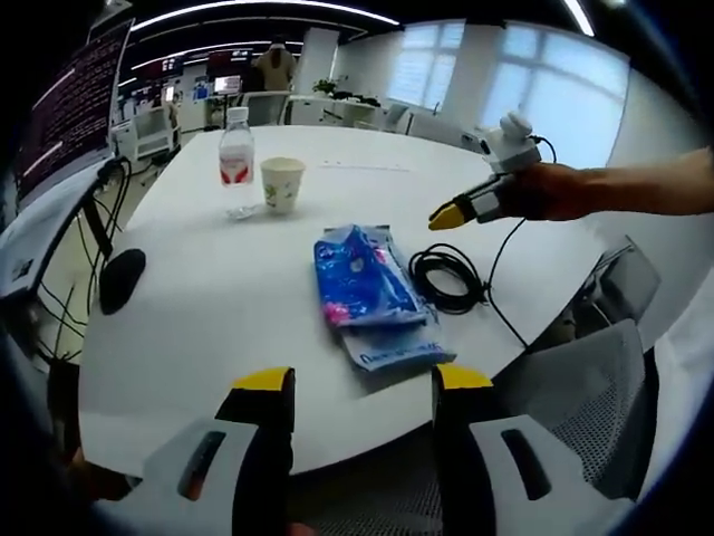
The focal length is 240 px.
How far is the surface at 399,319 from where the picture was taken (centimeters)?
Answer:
21.1
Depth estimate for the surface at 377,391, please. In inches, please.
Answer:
7.6
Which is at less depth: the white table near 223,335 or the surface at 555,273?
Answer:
white table near 223,335
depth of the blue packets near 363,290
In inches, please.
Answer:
9.5
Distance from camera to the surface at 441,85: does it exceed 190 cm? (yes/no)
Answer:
yes
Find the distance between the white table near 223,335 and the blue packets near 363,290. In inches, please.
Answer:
5.9
